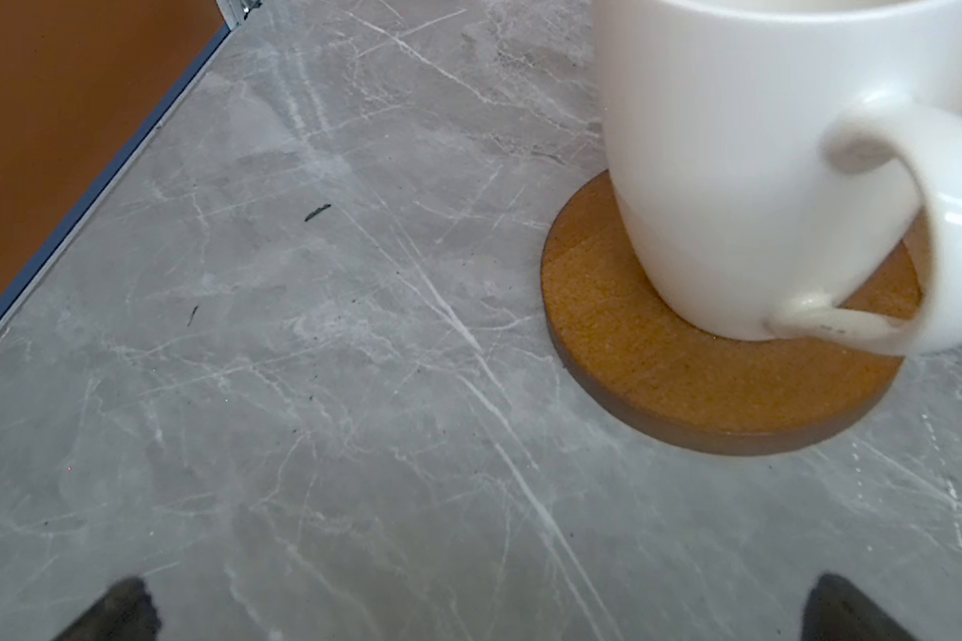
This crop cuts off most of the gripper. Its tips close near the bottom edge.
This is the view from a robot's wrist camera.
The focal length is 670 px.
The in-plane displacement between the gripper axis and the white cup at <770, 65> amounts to 0.051 metres to the right and 0.061 metres up.
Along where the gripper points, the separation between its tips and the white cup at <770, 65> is 0.052 metres.
